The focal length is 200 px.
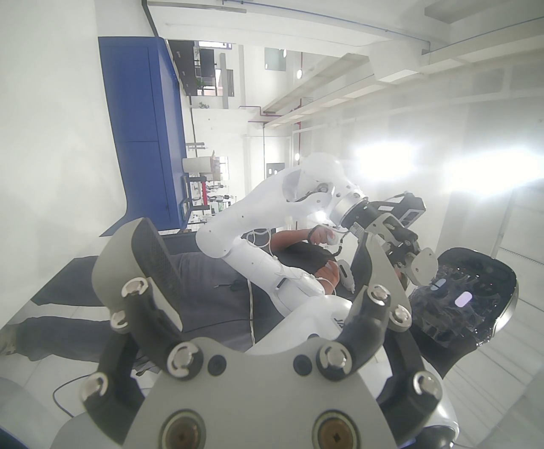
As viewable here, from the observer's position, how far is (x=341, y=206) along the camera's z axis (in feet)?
1.156

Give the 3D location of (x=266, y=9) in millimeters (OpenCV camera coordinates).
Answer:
(34, -3877, 3423)

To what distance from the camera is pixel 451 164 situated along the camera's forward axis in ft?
11.336

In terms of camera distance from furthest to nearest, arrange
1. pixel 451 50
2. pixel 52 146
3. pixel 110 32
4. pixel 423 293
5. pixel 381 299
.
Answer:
pixel 451 50 > pixel 110 32 > pixel 423 293 > pixel 52 146 > pixel 381 299

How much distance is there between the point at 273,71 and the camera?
614.8 cm

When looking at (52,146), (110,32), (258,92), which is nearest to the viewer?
(52,146)

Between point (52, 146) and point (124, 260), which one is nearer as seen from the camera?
point (124, 260)

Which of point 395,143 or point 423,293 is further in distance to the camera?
point 395,143

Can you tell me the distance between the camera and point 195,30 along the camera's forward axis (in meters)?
3.754

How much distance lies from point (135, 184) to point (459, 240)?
16.105 ft

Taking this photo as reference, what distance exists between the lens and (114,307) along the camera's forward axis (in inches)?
3.09

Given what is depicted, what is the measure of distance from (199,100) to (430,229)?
7280mm

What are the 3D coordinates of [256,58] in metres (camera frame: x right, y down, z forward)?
(-0.246, -4.929, 5.851)

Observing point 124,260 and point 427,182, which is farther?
point 427,182

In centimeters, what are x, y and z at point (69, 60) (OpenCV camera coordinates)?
(-39.9, -33.5, 36.9)

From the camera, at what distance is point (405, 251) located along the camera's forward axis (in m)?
0.298

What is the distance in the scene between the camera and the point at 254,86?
630.4 cm

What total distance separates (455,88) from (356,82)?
6.183 feet

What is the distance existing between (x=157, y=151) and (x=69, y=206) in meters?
0.394

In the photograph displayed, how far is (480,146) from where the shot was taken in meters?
3.057

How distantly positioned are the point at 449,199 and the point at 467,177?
1.532 ft

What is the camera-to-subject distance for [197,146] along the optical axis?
6936 mm

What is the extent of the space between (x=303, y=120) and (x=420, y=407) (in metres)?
7.593
